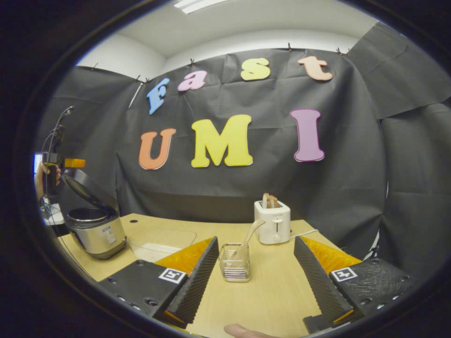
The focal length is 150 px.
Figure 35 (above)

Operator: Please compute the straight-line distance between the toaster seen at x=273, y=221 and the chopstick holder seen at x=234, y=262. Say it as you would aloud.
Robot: Twenty-six centimetres.
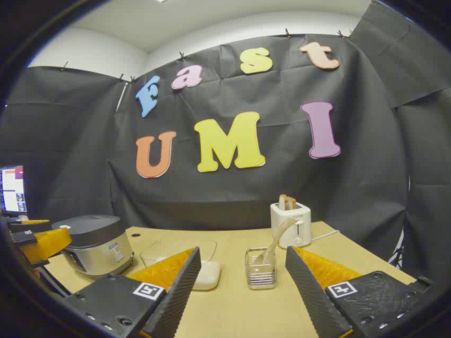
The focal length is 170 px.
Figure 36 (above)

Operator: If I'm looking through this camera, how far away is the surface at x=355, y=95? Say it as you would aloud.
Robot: Sixty-six centimetres.
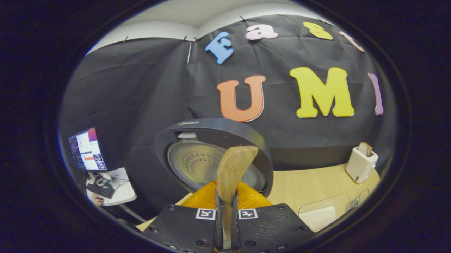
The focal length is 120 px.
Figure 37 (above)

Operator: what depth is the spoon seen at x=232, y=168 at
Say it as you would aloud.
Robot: Nine centimetres.
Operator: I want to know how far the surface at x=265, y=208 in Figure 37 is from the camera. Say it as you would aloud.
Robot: Six centimetres.
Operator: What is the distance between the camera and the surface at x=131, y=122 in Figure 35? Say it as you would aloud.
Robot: One hundred sixteen centimetres.
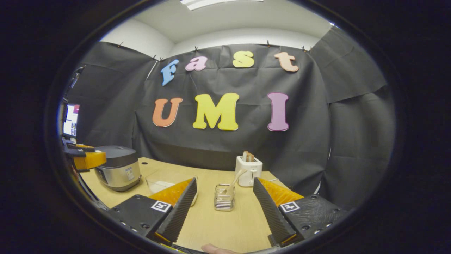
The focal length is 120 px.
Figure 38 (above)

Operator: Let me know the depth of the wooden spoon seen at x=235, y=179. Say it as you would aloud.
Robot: Forty-three centimetres.
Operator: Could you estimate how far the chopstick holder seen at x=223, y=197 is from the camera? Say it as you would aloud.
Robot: Thirty-five centimetres.
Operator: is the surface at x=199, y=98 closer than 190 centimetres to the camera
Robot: Yep.
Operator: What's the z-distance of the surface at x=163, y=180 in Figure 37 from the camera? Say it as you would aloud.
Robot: Seventy-five centimetres.
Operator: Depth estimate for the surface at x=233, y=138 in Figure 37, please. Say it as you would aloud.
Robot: Eleven centimetres.
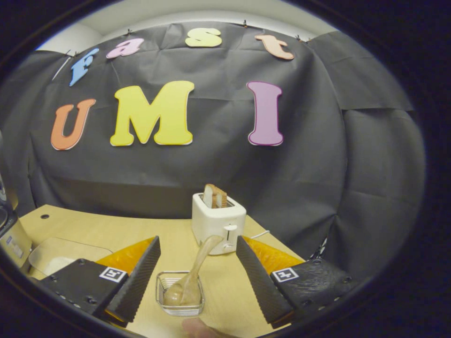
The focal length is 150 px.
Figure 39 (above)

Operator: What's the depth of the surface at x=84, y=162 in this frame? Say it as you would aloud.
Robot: Forty-eight centimetres.
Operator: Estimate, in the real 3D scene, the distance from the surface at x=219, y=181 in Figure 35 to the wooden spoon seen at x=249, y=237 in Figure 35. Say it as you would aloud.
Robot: Forty-eight centimetres.
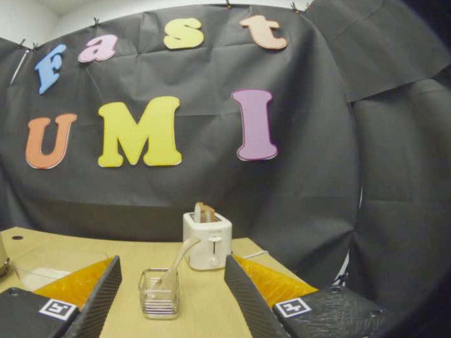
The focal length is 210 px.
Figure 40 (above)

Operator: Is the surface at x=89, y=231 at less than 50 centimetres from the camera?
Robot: Nope.
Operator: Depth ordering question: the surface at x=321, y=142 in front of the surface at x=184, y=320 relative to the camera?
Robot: Nope.
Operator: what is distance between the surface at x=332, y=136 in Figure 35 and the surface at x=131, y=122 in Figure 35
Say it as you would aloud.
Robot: One hundred fifty-three centimetres.
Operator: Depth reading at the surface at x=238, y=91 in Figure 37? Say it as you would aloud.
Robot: Sixty-nine centimetres.
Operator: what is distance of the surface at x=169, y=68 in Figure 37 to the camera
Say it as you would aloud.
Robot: Sixty-seven centimetres.
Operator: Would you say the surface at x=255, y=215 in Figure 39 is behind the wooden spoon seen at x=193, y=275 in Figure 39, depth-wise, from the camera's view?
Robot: Yep.
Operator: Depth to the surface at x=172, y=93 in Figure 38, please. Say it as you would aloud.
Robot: Ninety-nine centimetres.
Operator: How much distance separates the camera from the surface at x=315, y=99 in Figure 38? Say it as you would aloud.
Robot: Sixty-five centimetres.
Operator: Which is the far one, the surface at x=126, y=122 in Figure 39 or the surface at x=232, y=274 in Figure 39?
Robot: The surface at x=126, y=122 in Figure 39.
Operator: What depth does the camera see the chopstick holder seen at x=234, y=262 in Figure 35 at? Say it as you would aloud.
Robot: Thirty centimetres.
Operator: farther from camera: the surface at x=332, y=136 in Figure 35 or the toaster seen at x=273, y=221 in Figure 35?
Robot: The surface at x=332, y=136 in Figure 35.
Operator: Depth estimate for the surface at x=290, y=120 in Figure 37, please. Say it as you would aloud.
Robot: Fifty-five centimetres.
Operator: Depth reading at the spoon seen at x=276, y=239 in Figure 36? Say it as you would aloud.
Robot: Forty centimetres.
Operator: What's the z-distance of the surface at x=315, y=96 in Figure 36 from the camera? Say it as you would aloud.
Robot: Seventy-four centimetres.
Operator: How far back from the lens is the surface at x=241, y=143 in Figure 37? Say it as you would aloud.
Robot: Eleven centimetres.
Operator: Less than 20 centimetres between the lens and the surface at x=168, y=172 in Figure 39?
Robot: Nope.
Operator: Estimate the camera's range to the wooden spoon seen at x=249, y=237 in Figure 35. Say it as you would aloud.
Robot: Thirty-eight centimetres.
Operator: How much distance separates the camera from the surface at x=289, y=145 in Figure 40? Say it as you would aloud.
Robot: Eighty-two centimetres.
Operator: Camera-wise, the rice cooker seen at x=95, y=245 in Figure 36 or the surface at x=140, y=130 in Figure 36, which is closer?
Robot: The rice cooker seen at x=95, y=245 in Figure 36.
